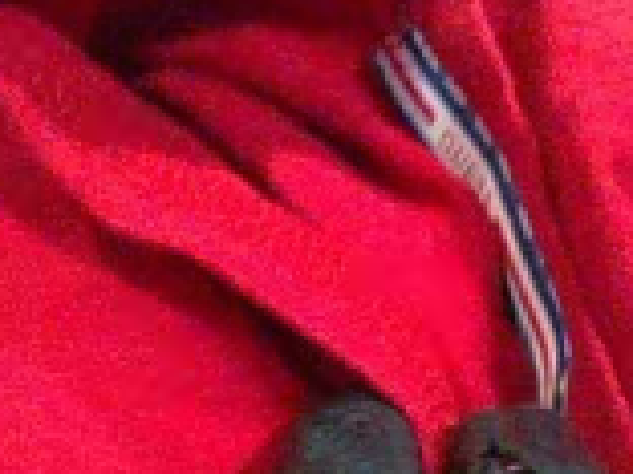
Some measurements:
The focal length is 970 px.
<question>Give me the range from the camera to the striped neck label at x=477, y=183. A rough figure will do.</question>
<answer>about 5 in</answer>
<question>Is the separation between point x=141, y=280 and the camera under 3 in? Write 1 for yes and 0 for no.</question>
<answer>0</answer>
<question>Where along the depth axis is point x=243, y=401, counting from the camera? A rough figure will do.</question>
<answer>about 4 in</answer>
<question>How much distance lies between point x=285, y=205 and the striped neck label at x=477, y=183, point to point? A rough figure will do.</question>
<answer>about 1 in</answer>
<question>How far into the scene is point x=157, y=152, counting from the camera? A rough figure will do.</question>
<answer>about 4 in</answer>
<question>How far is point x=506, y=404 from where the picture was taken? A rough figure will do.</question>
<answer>about 4 in</answer>
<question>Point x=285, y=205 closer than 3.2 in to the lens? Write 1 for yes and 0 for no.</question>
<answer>0</answer>
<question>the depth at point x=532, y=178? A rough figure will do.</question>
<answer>about 5 in</answer>
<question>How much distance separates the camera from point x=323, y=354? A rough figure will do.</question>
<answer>about 4 in</answer>
